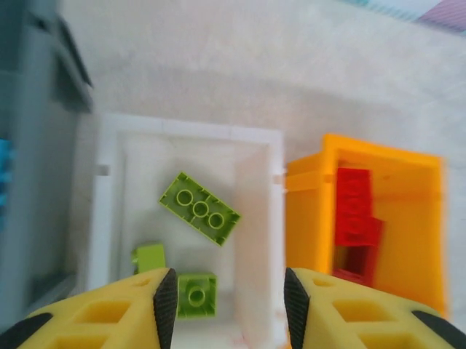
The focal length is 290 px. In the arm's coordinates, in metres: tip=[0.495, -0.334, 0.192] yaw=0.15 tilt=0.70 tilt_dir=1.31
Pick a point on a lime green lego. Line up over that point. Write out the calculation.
Lime green lego: pixel (185, 198)
Where the gripper would land: (169, 248)
Offset right in the picture ≈ 0.010 m
Offset up in the picture ≈ 0.042 m
Picture right, in the arm's axes = (cos(yaw), sin(yaw)) = (cos(0.15), sin(0.15)) = (0.989, 0.149)
Picture up, in the arm's axes = (-sin(yaw), cos(yaw)) = (-0.149, 0.989)
Move = offset right · picture right + offset up · picture up = 0.010 · (0.989, 0.149) + 0.042 · (-0.149, 0.989) = (0.004, 0.043) m
Target = tip + move = (0.495, -0.334) + (0.004, 0.043) = (0.499, -0.291) m
Distance to move = √(0.004² + 0.043²) = 0.043 m
Lined up already (within 0.02 m)? 0.043 ≥ 0.02, so no
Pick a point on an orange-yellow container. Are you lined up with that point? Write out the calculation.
Orange-yellow container: pixel (406, 177)
Where the gripper would land: (169, 248)
Offset right in the picture ≈ 0.202 m
Offset up in the picture ≈ 0.061 m
Picture right, in the arm's axes = (cos(yaw), sin(yaw)) = (cos(0.15), sin(0.15)) = (0.989, 0.149)
Picture up, in the arm's axes = (-sin(yaw), cos(yaw)) = (-0.149, 0.989)
Move = offset right · picture right + offset up · picture up = 0.202 · (0.989, 0.149) + 0.061 · (-0.149, 0.989) = (0.191, 0.090) m
Target = tip + move = (0.495, -0.334) + (0.191, 0.090) = (0.686, -0.244) m
Distance to move = √(0.191² + 0.090²) = 0.211 m
Lined up (within 0.02 m)? 0.211 ≥ 0.02, so no
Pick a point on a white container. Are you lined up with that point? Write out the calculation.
White container: pixel (143, 152)
Where the gripper would land: (169, 248)
Offset right in the picture ≈ -0.025 m
Offset up in the picture ≈ 0.083 m
Picture right, in the arm's axes = (cos(yaw), sin(yaw)) = (cos(0.15), sin(0.15)) = (0.989, 0.149)
Picture up, in the arm's axes = (-sin(yaw), cos(yaw)) = (-0.149, 0.989)
Move = offset right · picture right + offset up · picture up = -0.025 · (0.989, 0.149) + 0.083 · (-0.149, 0.989) = (-0.037, 0.078) m
Target = tip + move = (0.495, -0.334) + (-0.037, 0.078) = (0.458, -0.256) m
Distance to move = √((-0.037)² + 0.078²) = 0.086 m
Lined up (within 0.02 m)? 0.086 ≥ 0.02, so no
